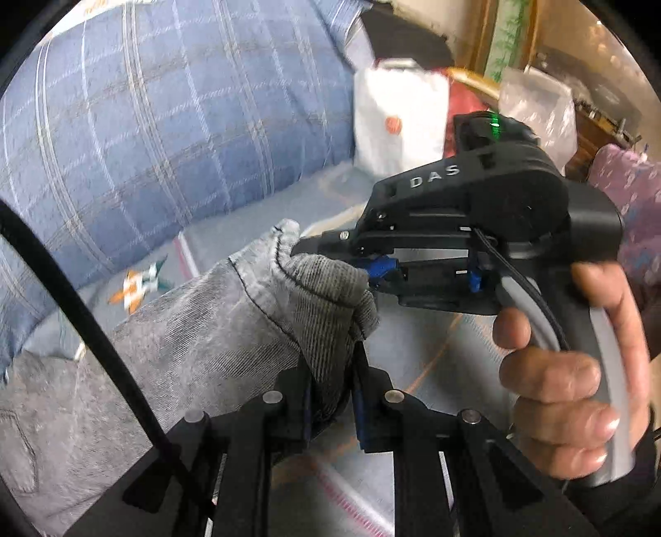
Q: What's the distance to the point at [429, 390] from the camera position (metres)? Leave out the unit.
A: 0.203
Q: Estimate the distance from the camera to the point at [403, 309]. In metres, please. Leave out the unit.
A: 0.254
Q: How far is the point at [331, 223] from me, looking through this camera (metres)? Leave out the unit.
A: 0.331
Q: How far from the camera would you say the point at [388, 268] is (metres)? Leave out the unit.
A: 0.156
